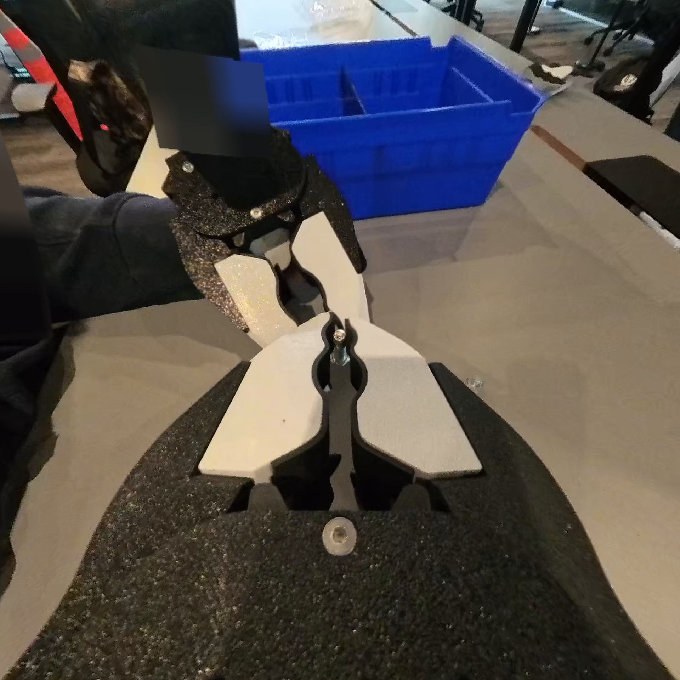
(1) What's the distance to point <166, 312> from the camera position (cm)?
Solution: Close to 25.5 cm.
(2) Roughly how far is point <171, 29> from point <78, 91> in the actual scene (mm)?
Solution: It comes to 1107 mm.
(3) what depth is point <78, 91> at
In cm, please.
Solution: Estimated at 76.5 cm.
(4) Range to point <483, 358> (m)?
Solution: It's about 0.224 m away.
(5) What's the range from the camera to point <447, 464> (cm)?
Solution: 6.4 cm or so.
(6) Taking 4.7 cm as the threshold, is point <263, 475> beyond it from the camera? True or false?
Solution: True
